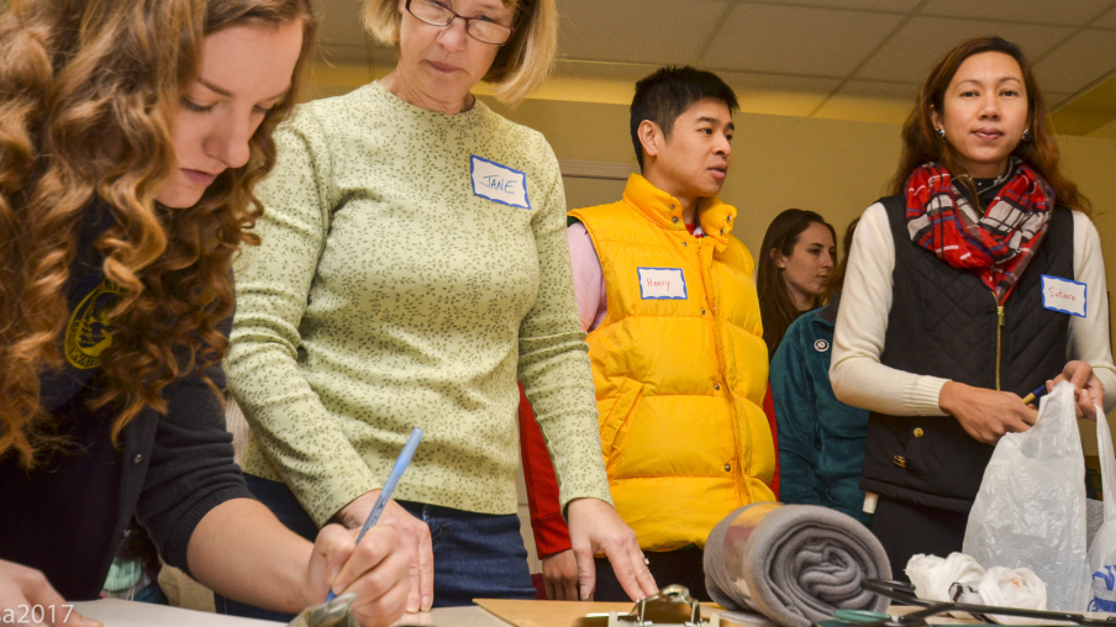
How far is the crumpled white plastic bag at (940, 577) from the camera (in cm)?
102.1
